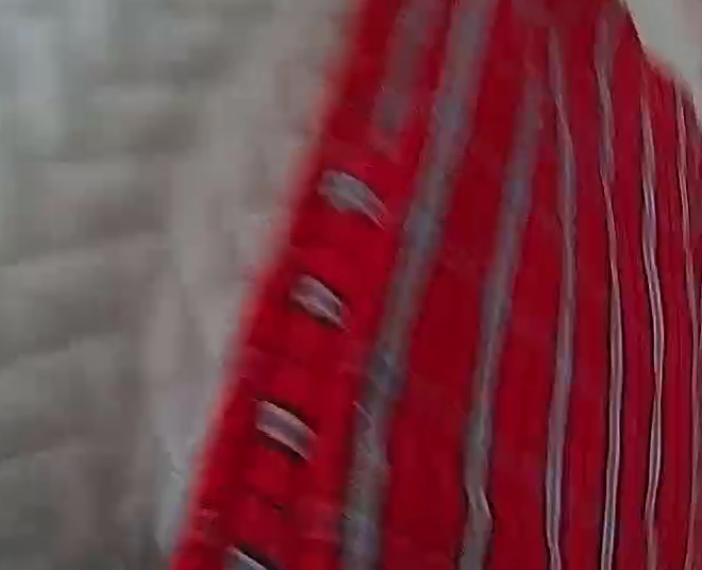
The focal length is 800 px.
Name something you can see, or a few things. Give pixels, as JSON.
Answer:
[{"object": "garment", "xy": [480, 367]}]

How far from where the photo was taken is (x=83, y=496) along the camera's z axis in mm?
140

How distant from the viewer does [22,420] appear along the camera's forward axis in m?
0.133

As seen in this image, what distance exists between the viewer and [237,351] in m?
0.176

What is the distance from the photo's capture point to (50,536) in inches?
5.22

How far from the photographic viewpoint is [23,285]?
137 millimetres

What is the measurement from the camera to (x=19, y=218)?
5.43 inches
